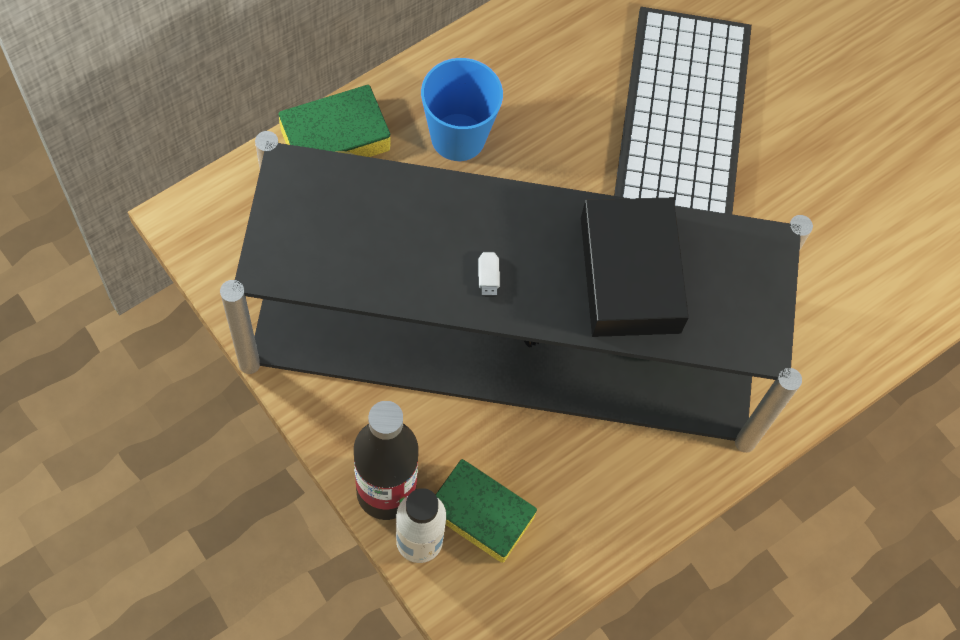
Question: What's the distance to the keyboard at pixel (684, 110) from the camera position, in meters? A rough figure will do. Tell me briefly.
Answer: 1.7 meters.

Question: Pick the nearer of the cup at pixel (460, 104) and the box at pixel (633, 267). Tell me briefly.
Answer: The box, it seems.

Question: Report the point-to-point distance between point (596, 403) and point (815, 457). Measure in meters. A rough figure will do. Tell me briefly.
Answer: Looks like 0.9 meters.

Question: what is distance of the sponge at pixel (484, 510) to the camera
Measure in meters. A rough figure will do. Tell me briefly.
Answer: Depth: 1.5 meters.

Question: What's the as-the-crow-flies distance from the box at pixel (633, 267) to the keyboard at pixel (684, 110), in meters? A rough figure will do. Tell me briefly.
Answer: About 0.4 meters.

